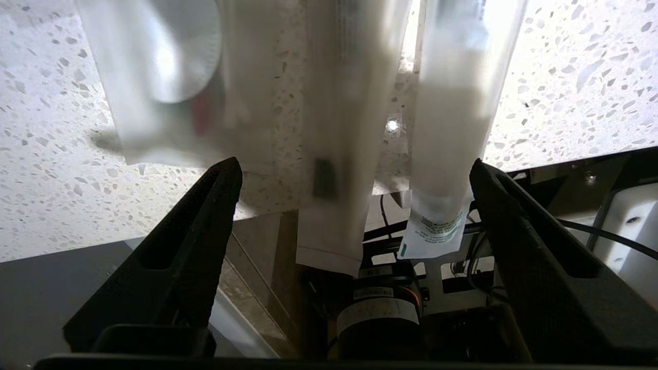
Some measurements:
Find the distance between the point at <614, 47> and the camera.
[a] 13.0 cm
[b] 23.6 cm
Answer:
a
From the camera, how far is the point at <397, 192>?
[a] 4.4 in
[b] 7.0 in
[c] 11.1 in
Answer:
b
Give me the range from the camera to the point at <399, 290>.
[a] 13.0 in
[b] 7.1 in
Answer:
a
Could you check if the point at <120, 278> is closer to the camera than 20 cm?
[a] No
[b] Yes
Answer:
b
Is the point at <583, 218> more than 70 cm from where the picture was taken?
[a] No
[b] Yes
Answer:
a
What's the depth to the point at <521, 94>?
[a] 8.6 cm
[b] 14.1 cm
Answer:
b
